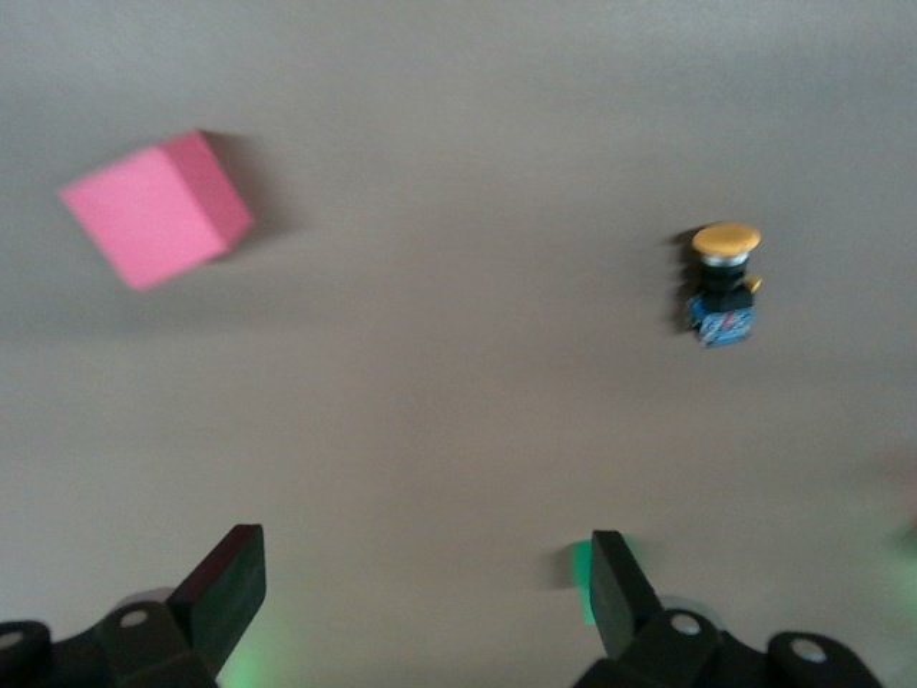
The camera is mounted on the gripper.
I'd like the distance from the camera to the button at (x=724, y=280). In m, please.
around 0.361 m
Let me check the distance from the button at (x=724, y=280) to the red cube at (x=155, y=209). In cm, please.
around 33.9 cm
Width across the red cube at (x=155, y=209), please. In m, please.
around 0.082 m
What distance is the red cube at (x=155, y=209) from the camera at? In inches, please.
around 11.2 in
